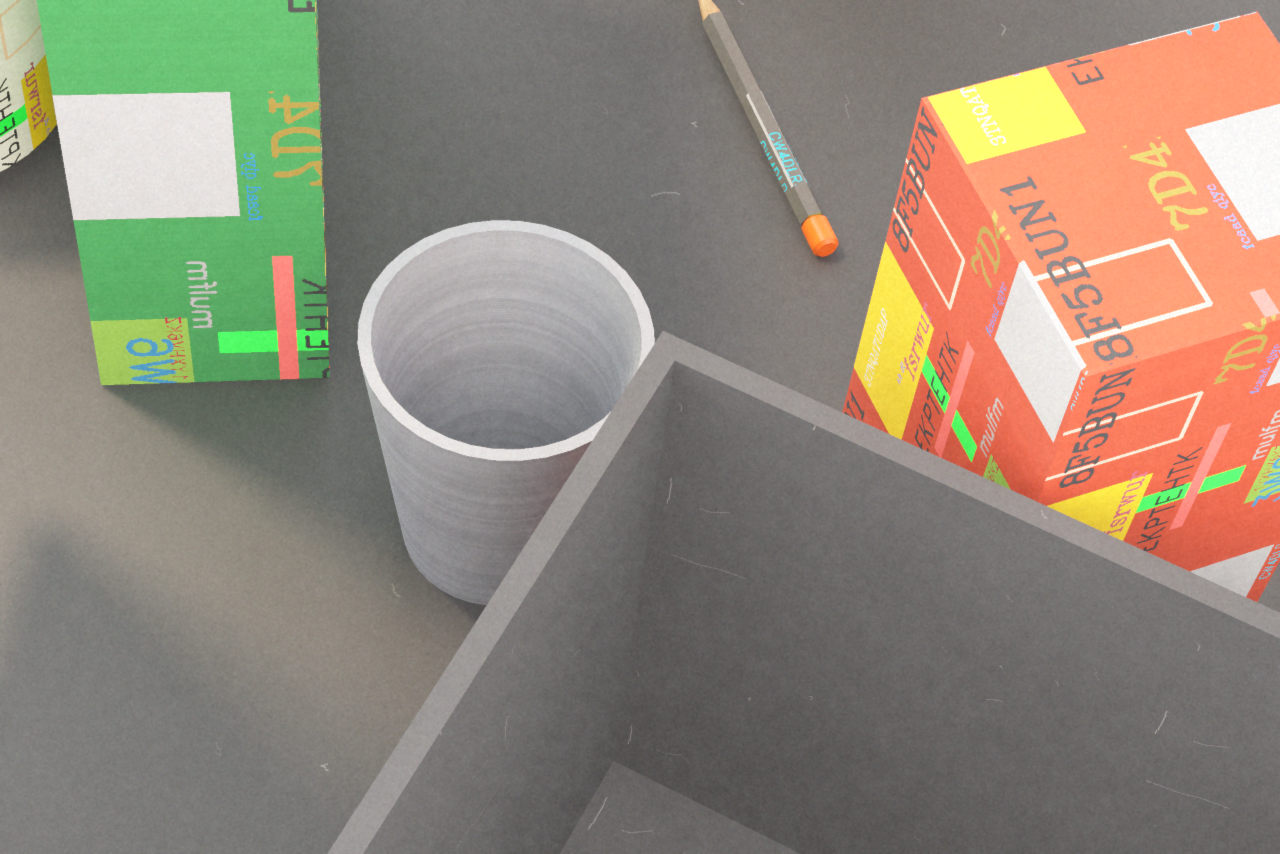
Which is closer: the spot at pixel (1172, 23), the cup at (493, 379)?
[A] the cup at (493, 379)
[B] the spot at pixel (1172, 23)
A
Which is closer: the spot at pixel (1143, 783), the spot at pixel (351, 318)?
[A] the spot at pixel (351, 318)
[B] the spot at pixel (1143, 783)
B
Which is closer: the spot at pixel (261, 384), the spot at pixel (1180, 535)?
[A] the spot at pixel (261, 384)
[B] the spot at pixel (1180, 535)
B
Which is closer: the spot at pixel (529, 366), the spot at pixel (1199, 104)?
[A] the spot at pixel (529, 366)
[B] the spot at pixel (1199, 104)
B
How long would a straight line from the spot at pixel (1180, 535) to the cup at (493, 379) be?
[A] 9.3 centimetres
[B] 41.7 centimetres
[C] 88.5 centimetres
[D] 19.7 centimetres
D
Between the spot at pixel (261, 384) and the spot at pixel (351, 318), what's the distance?
[A] 5.4 centimetres
[B] 3.2 centimetres
[C] 9.0 centimetres
B
